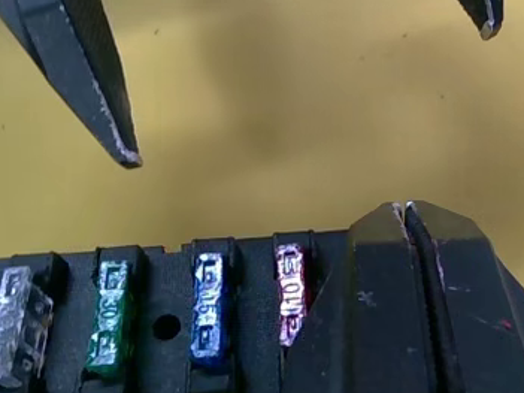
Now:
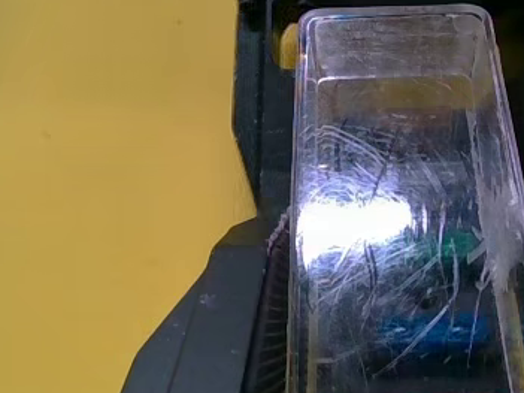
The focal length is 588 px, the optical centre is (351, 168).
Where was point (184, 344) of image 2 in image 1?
on the gripper
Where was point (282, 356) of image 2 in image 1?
on the gripper
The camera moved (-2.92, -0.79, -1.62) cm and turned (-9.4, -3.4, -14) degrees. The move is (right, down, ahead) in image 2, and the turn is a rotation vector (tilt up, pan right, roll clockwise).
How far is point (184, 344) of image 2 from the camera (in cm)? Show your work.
In image 1: it moves with the camera, so can't triangulate
Depth by eye ≈ 6.4 cm
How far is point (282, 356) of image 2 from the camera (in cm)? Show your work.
In image 1: it moves with the camera, so can't triangulate
Depth by eye ≈ 7.9 cm
